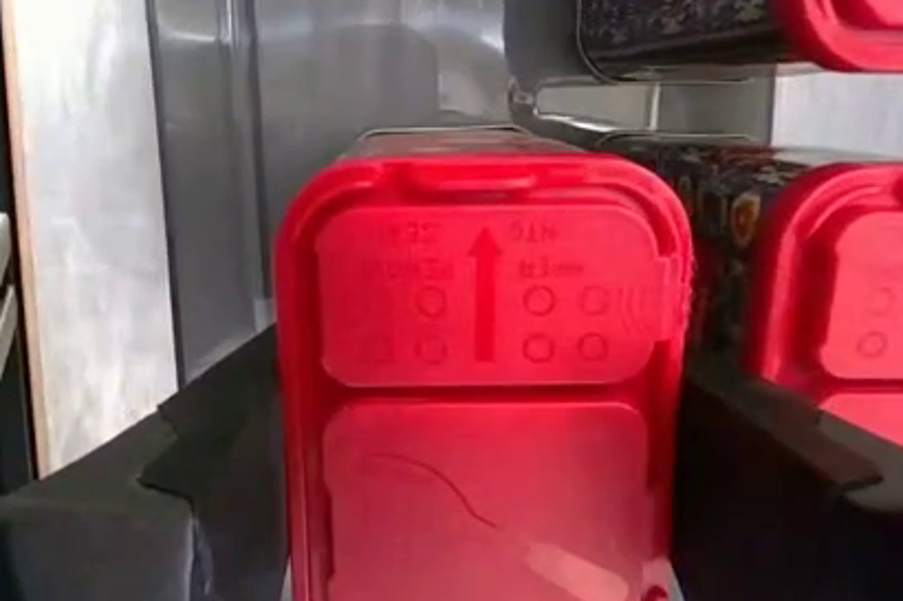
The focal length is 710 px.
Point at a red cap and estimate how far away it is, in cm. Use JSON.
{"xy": [485, 267], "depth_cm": 7.6}
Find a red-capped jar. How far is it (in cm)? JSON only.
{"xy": [897, 298], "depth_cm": 8.8}
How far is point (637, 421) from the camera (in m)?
0.08
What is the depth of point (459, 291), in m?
0.08
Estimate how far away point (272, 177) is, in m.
0.16
